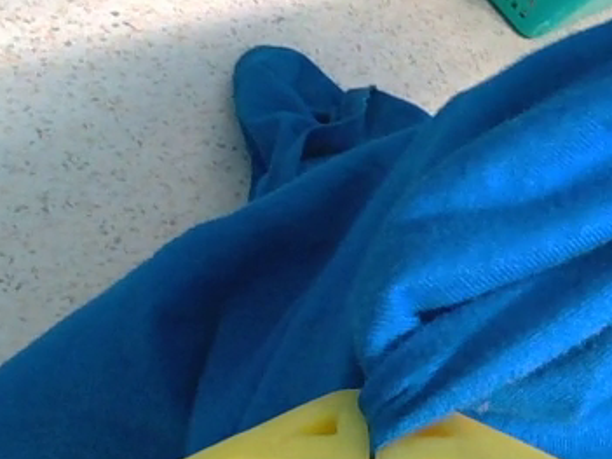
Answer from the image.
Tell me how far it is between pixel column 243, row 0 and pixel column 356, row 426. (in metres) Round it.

0.41

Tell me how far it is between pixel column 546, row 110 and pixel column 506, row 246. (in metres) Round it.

0.02

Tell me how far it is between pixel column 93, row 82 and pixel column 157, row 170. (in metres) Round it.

0.06

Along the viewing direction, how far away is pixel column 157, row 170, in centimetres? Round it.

36

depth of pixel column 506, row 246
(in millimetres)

85

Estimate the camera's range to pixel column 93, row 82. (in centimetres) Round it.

38

